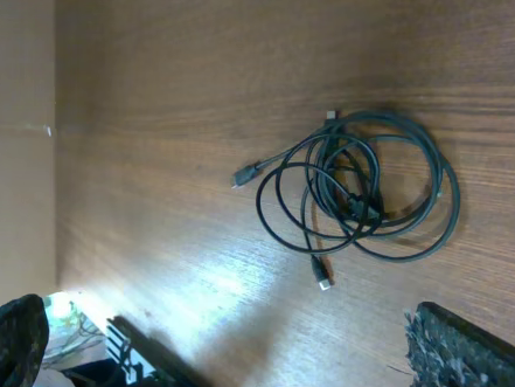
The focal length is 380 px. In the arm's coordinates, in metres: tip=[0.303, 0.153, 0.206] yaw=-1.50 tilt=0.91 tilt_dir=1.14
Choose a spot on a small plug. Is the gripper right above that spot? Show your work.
Small plug: at (318, 263)
Spot straight below the gripper: (489, 228)
Error right in the picture ≈ -0.130 m
Error up in the picture ≈ -0.048 m
Picture right, in the arm's axes = (cos(yaw), sin(yaw)) = (cos(-1.50), sin(-1.50)) = (0.071, -0.997)
Picture up, in the arm's axes = (-sin(yaw), cos(yaw)) = (0.997, 0.071)
Move = error right × picture right + error up × picture up = -0.130 × (0.071, -0.997) + (-0.048) × (0.997, 0.071) = (-0.057, 0.126) m
Goal = tip + move = (0.303, 0.153) + (-0.057, 0.126) = (0.246, 0.279) m
Length of the move = √((-0.057)² + 0.126²) = 0.138 m
Lined up (within 0.02 m)? 0.138 ≥ 0.02, so no
